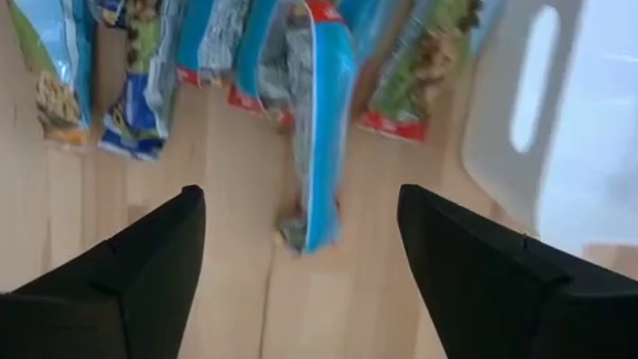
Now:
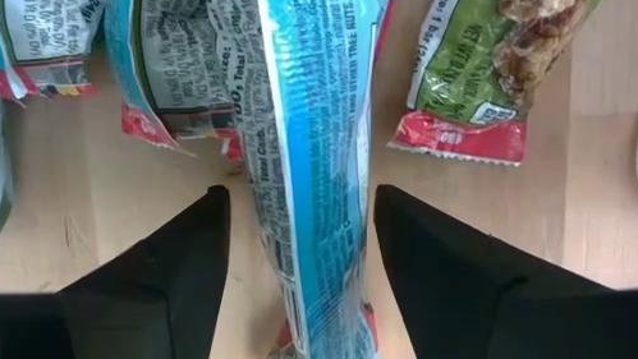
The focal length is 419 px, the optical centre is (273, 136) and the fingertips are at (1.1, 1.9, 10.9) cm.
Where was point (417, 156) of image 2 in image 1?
[372, 133]
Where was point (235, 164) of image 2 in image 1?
[285, 127]
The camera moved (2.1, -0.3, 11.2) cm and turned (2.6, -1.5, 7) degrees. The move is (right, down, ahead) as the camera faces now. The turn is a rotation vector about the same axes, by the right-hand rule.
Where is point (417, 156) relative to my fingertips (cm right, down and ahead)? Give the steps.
In image 1: (372, 133)
Lens distortion: small
With the camera's turn undone = (372, 133) rotated by (-2.6, 1.5, -7) degrees = (384, 139)
Shift in x = 384 - 417 = -33 px
Pixels from centre = 384 - 273 = 111 px
Depth = (focal length × move right - pixels from centre × move ahead) / shift = (419 × 2.1 - 111 × 11.2) / (-33) = (879.9 - 1243.2) / (-33) = -363.3 / (-33) = 11.0 cm
Right of the camera = (x - centre x) × depth / focal length = (417 - 273) × 11.0 / 419 = 3.8 cm
Down from the camera = (y - centre y) × depth / focal length = (156 - 136) × 11.0 / 419 = 0.5 cm
Offset = (right, down, depth) - fingertips = (3.8, 0.5, 11.0) - (1.1, 1.9, 10.9) = (2.7, -1.4, 0.1) cm
Between the fingers? maybe
